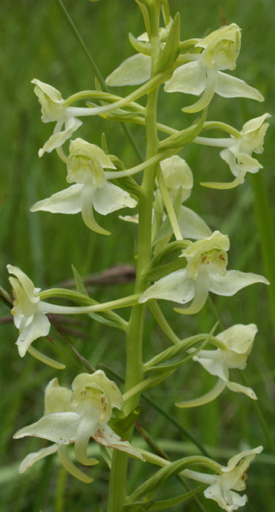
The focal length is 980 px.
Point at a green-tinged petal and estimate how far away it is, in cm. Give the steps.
Position in the image: (53, 428)
Edge pixels: (14, 434), (78, 423)
Apparent size = sqrt((78 - 14)**2 + (434 - 423)**2) = 65 px
Physical size ~ 1.1 cm
Distance from the camera = focal length * physical size / apparent size = 980 * 1.1 / 65 = 16.6 cm
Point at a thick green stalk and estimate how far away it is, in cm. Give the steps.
Position in the image: (140, 285)
Edge pixels: (118, 508), (155, 14)
Apparent size = sqrt((155 - 118)**2 + (508 - 14)**2) = 495 px
Physical size ~ 8.7 cm
Distance from the camera = focal length * physical size / apparent size = 980 * 8.7 / 495 = 17.2 cm
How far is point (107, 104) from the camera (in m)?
0.18
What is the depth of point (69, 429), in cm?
16.3
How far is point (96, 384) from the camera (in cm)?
16.5
